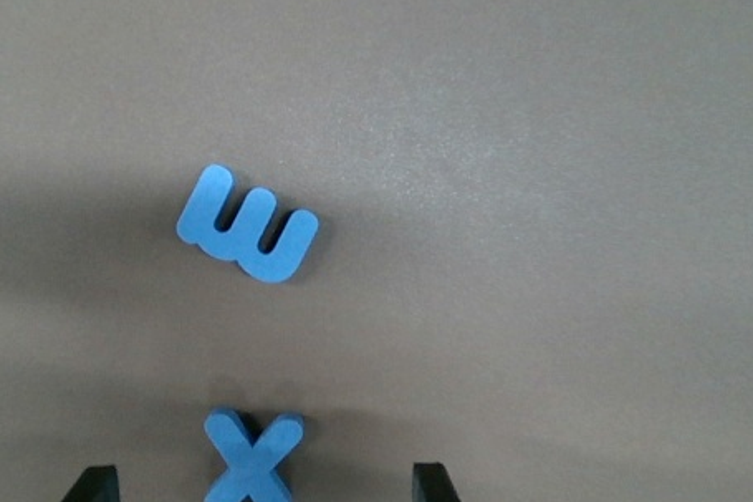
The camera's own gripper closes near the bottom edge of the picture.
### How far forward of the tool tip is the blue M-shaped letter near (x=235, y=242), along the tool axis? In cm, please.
The approach depth from the fingertips to the blue M-shaped letter near (x=235, y=242) is about 2.6 cm.

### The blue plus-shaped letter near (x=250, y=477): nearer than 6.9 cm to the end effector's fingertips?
Yes

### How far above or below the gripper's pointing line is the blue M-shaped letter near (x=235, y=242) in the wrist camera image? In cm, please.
For the arm to point straight at the blue M-shaped letter near (x=235, y=242), its up/down shift in the gripper's own frame is 6.0 cm up.

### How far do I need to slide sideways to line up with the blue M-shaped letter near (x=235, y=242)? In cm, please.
Compared with the fingertips, the blue M-shaped letter near (x=235, y=242) sits off to the side by 1.0 cm to the left.

